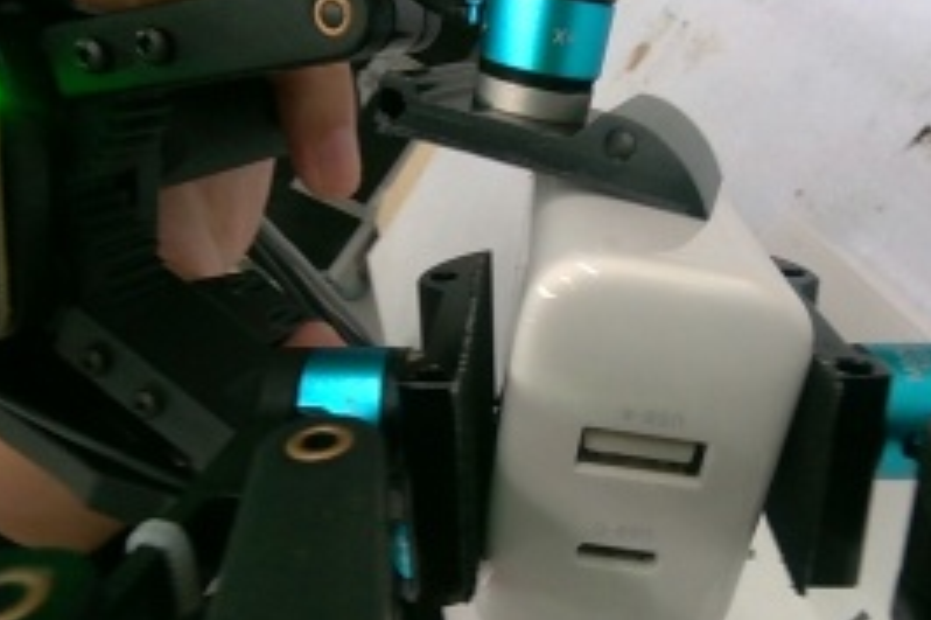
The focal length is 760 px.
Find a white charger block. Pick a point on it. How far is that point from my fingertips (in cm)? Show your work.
Where the fingertips would meet: pixel (591, 313), depth: about 11.2 cm
White charger block: pixel (659, 366), depth: about 7.3 cm
Forward = object depth - fingertip depth = 7.3 - 11.2 = -3.9 cm
Right of the fingertips: about 0.4 cm
Down from the fingertips: about 0.3 cm
Total distance = sqrt(forward^2 + right^2 + down^2) = sqrt((-3.9)^2 + 0.4^2 + 0.3^2) = 3.9 cm
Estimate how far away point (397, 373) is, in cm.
7.9
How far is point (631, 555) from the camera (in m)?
0.083
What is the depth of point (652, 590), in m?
0.085
